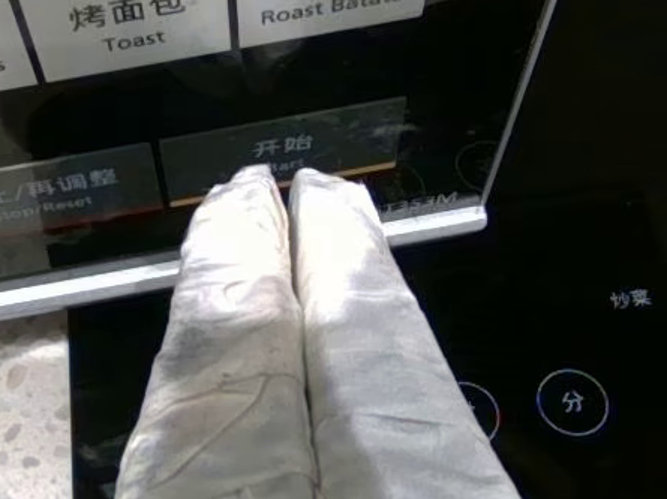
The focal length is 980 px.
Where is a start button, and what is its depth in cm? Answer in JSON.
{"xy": [282, 149], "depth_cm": 13.5}
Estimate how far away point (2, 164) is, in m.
0.129
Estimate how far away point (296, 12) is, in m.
0.112
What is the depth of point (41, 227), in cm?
14.4
